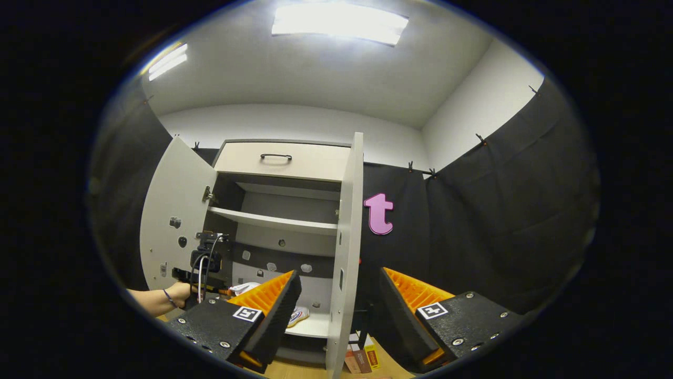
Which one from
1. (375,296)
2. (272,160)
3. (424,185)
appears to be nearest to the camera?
(272,160)

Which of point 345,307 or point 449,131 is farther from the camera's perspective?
point 449,131

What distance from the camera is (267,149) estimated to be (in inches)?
22.43

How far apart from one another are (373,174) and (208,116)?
2807 millimetres

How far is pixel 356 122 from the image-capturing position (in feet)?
6.315

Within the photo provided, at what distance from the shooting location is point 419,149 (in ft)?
5.851

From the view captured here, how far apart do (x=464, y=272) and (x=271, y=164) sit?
3.421 feet

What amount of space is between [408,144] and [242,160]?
72.04 inches

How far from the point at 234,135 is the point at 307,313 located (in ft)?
7.335

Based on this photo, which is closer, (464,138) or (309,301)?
(309,301)

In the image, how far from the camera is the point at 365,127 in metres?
1.879

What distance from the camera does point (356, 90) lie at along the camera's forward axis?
1556 mm

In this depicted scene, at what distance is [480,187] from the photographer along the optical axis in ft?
2.074

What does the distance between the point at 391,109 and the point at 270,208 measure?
1.866m

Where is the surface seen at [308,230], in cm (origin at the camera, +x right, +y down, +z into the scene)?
(-11.3, 16.7, 63.0)

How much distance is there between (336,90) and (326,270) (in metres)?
1.988

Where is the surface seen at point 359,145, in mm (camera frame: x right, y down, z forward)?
(39, -95, 279)

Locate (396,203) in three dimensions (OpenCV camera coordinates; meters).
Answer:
(0.351, 0.073, 0.942)

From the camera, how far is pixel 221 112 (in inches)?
74.09

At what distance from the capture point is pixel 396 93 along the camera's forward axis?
146.9cm

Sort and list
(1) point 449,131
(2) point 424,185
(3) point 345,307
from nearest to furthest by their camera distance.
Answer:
(3) point 345,307 < (2) point 424,185 < (1) point 449,131

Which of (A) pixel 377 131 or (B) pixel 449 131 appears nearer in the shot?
(B) pixel 449 131

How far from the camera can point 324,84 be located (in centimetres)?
153.4
